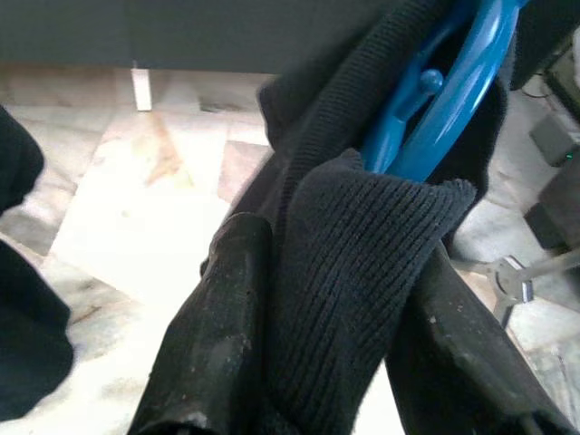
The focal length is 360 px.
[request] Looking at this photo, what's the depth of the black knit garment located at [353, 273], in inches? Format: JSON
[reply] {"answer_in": 2.4}
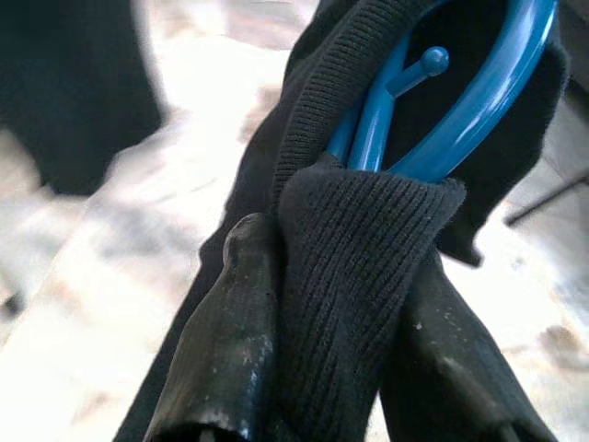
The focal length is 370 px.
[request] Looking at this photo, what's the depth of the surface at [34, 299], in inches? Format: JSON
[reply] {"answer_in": 26.3}
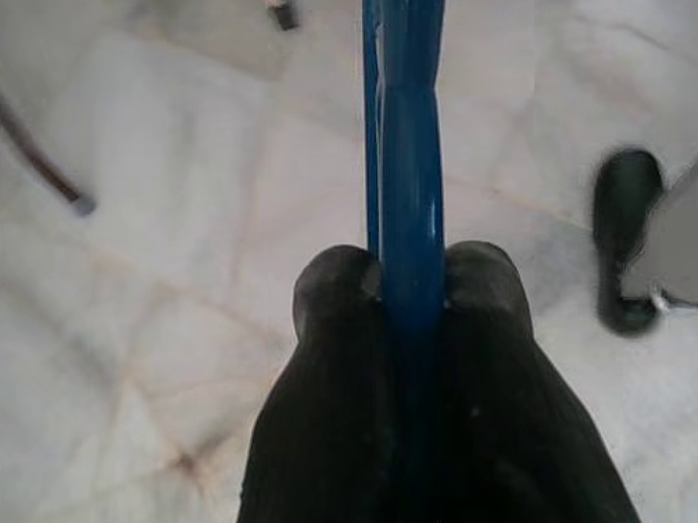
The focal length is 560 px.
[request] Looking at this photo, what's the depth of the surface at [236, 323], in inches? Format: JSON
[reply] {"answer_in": 26.8}
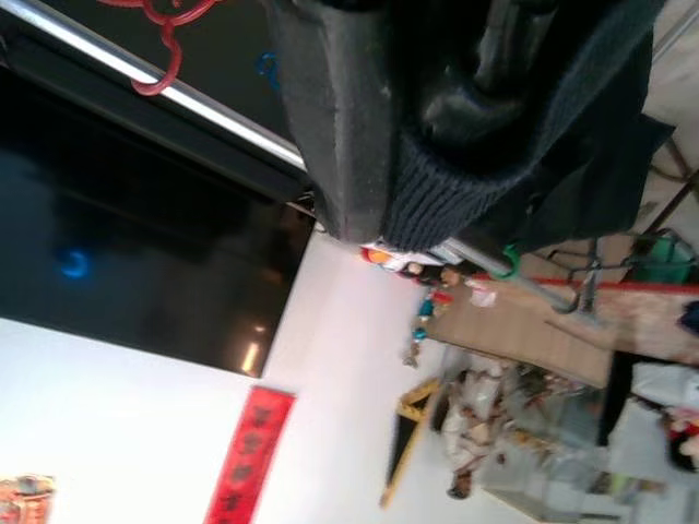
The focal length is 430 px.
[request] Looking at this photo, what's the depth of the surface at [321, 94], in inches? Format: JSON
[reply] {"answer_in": 3.7}
